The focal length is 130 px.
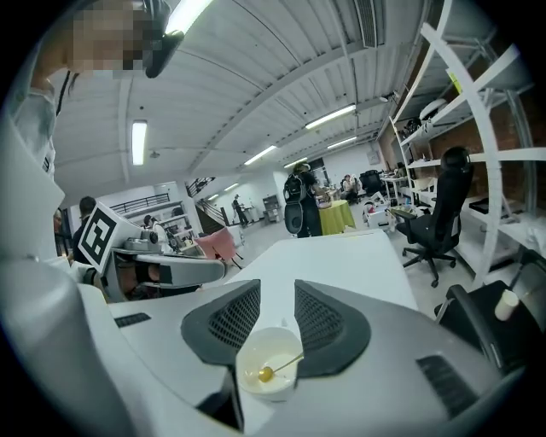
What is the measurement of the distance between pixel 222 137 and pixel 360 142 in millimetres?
5131

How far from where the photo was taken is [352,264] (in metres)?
0.38

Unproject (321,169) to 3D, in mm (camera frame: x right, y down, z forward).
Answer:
(1842, -1923, 4748)

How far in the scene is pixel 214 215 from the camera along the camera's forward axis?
15.234ft

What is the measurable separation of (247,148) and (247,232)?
299.6 centimetres

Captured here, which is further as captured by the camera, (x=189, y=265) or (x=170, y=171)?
(x=170, y=171)

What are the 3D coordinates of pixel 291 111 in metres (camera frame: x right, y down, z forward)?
(0.384, -2.433, 2.436)

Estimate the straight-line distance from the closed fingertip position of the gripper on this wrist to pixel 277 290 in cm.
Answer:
34.4

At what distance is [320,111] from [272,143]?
72.03 inches

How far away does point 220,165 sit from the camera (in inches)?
165.04

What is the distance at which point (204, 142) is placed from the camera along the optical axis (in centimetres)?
263.5

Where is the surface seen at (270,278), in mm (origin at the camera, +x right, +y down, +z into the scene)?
(-14, 235, 473)

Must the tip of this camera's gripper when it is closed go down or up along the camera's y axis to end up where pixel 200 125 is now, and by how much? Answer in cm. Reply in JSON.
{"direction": "up", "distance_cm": 188.9}

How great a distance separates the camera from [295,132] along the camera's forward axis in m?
3.56

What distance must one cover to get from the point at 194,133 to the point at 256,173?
8.655 ft

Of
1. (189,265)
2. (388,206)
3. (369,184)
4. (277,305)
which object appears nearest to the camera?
(189,265)

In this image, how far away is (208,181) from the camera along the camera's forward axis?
467.4cm

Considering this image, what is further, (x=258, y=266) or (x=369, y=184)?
(x=369, y=184)

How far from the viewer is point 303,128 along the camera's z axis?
3391mm

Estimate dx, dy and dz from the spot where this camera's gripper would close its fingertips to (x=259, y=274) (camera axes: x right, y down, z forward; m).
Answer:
(-0.056, 0.189, 0.421)

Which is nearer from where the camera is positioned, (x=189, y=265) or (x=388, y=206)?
(x=189, y=265)

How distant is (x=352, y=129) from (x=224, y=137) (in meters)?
4.70

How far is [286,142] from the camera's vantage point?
381.4cm

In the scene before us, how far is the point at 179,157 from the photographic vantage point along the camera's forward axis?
9.137 ft

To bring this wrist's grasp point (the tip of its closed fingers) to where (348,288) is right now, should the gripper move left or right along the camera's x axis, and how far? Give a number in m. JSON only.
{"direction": "right", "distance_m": 0.208}

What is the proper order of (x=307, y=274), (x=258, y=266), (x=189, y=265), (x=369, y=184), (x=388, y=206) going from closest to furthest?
(x=189, y=265) → (x=307, y=274) → (x=258, y=266) → (x=388, y=206) → (x=369, y=184)

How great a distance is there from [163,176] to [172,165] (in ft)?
1.83
